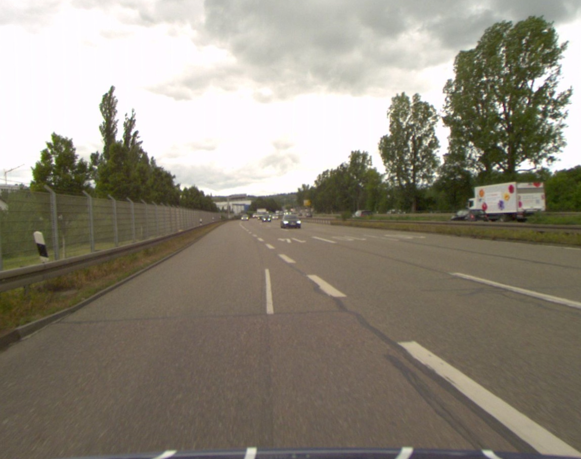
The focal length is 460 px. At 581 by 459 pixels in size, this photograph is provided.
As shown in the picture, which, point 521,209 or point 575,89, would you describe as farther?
point 575,89

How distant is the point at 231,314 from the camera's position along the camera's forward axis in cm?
760

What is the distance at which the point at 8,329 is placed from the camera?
6.29 m

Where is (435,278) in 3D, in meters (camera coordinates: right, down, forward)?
(3.21, 1.11, 10.84)

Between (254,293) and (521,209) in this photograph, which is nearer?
(254,293)

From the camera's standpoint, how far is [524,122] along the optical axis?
5529 centimetres

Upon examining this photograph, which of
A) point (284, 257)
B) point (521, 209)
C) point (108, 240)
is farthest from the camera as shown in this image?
point (521, 209)

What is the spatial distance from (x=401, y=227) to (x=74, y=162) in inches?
913

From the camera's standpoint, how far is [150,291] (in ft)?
32.7

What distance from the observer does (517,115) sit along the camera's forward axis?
2117 inches

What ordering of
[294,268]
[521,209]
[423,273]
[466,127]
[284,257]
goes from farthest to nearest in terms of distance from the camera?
[466,127] → [521,209] → [284,257] → [294,268] → [423,273]

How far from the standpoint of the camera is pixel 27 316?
277 inches

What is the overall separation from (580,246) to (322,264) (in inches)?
371

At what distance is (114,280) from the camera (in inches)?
434

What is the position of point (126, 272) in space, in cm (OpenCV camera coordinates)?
(-470, 121, 1258)

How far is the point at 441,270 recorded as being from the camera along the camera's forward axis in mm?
11971

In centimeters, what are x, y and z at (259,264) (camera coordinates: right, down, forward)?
(-112, 112, 1496)

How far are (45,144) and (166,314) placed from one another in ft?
42.3

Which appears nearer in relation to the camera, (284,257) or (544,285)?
(544,285)

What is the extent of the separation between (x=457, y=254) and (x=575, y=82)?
2104 inches

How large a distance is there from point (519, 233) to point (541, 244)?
2.18 m

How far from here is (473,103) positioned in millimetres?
58770

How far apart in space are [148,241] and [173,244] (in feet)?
14.2
